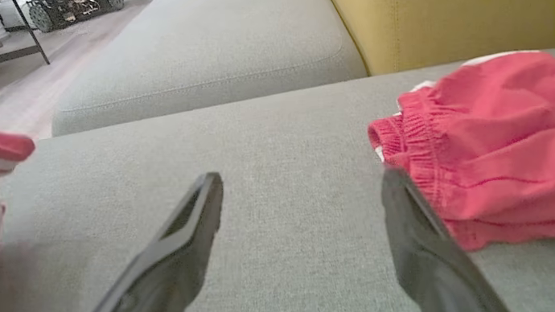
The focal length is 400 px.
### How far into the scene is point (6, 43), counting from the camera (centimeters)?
Depth: 306.0cm.

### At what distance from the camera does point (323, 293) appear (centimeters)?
It's about 22.8cm away.

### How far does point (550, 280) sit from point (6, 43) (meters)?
Looks like 3.732m.

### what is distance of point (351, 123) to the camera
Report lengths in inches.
Close to 14.5in.

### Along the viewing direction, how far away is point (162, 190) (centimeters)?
That's 33.9cm.

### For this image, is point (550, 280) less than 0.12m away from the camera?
No.

